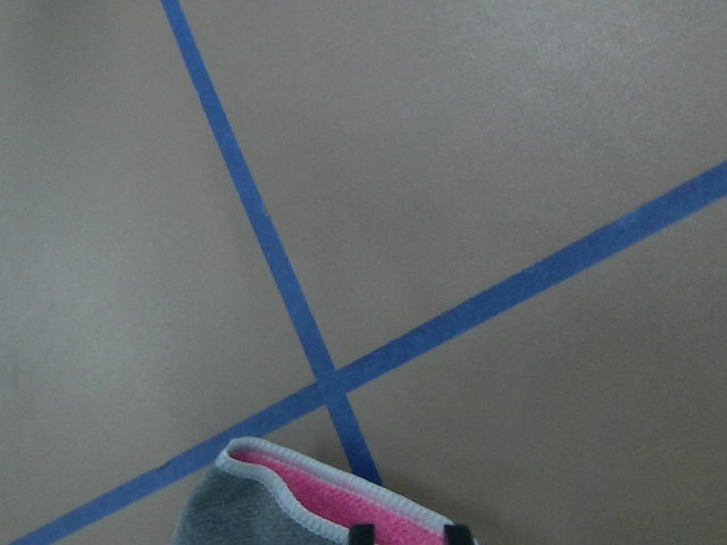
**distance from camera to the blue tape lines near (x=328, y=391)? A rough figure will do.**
217 mm

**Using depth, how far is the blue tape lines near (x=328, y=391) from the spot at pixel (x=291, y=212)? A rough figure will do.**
81 mm

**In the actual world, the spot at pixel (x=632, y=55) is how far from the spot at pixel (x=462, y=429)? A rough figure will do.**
150 mm

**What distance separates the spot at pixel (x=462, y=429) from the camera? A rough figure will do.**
194 mm

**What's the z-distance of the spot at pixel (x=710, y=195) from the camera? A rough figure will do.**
173 mm

